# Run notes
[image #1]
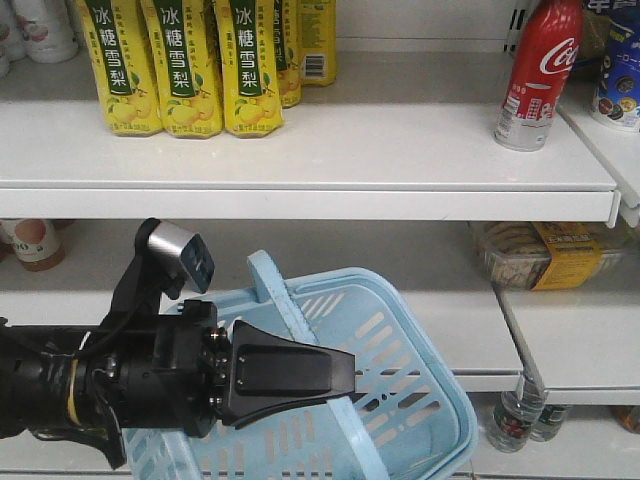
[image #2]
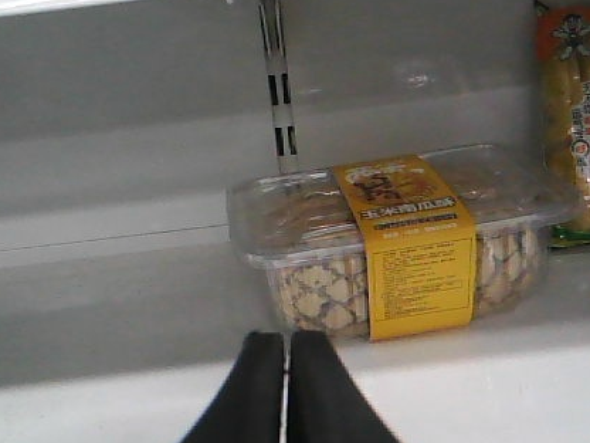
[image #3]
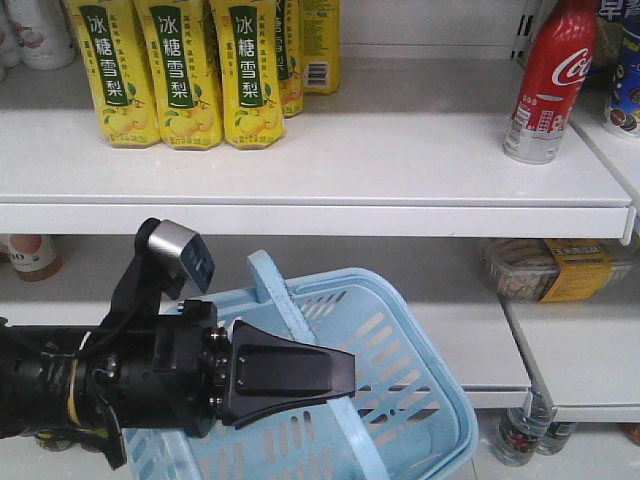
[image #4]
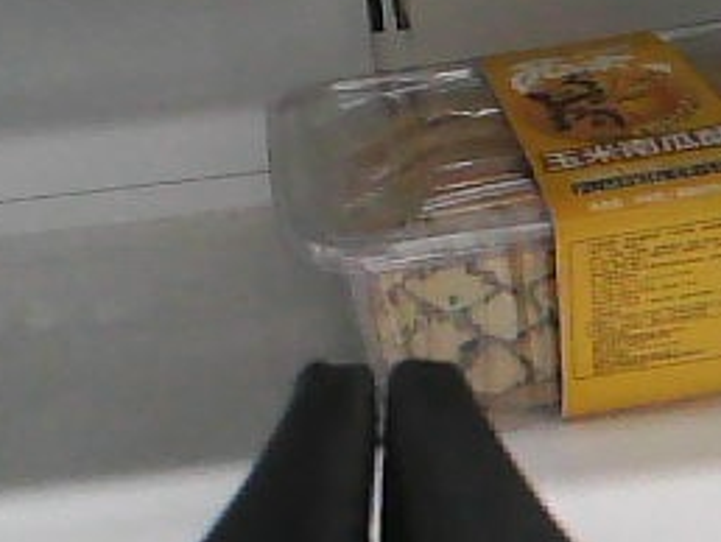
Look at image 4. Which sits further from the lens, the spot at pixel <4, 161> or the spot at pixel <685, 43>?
The spot at pixel <4, 161>

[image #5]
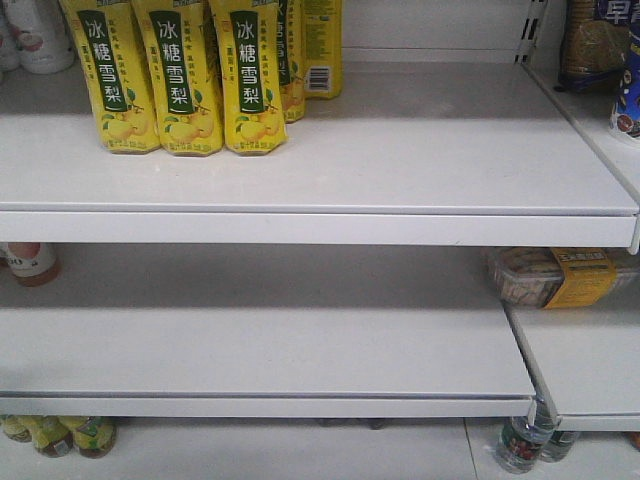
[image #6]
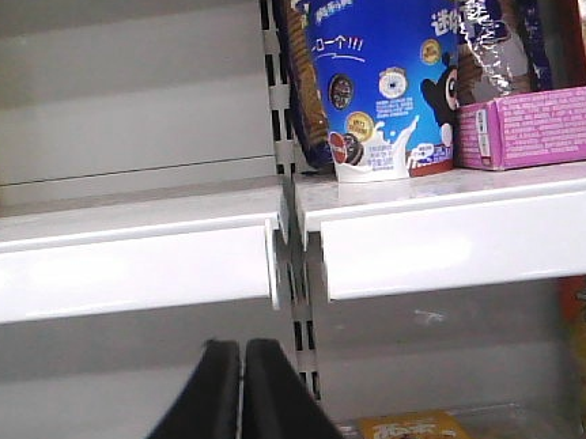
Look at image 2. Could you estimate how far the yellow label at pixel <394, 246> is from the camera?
456mm

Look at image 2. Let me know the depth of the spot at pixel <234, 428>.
85mm

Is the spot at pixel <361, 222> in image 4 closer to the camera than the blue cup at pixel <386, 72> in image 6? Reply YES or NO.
NO

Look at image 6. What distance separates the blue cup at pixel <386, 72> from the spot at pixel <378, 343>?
330mm

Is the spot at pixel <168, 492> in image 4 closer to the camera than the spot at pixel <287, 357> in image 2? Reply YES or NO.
NO

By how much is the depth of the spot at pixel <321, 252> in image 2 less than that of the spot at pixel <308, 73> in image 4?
179mm

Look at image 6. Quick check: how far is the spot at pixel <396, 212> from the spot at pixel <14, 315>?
157mm

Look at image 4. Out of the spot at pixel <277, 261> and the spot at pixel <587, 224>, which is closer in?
The spot at pixel <587, 224>

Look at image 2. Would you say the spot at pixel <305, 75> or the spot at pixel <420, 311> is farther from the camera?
The spot at pixel <305, 75>

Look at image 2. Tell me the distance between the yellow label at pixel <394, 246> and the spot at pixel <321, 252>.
48mm

